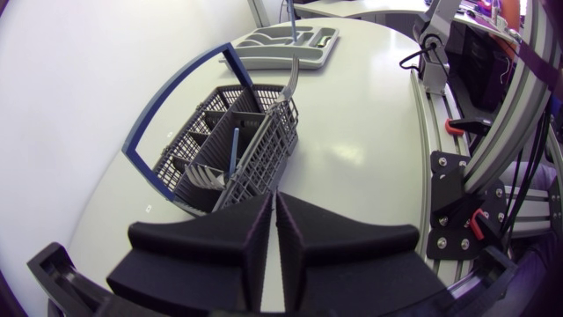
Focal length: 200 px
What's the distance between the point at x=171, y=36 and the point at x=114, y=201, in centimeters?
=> Roughly 71.4 cm in a straight line.
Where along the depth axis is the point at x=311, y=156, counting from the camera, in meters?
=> Roughly 0.347 m from the viewpoint.
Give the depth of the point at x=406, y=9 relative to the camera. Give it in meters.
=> Approximately 0.775 m.
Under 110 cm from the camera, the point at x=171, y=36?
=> yep
